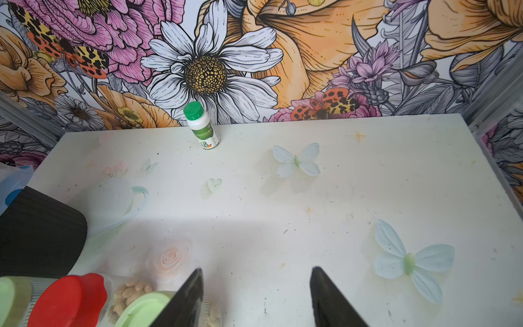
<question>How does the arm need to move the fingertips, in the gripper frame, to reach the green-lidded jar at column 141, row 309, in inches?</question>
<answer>Head 5 inches left, 5 inches down and 2 inches forward.</answer>
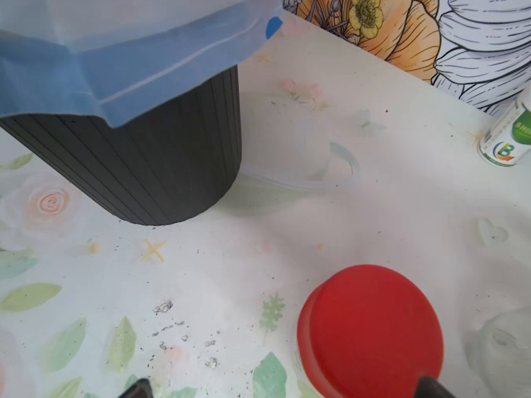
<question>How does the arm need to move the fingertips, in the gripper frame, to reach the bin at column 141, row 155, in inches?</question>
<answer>Head 4 inches left, 2 inches up and 5 inches forward.</answer>
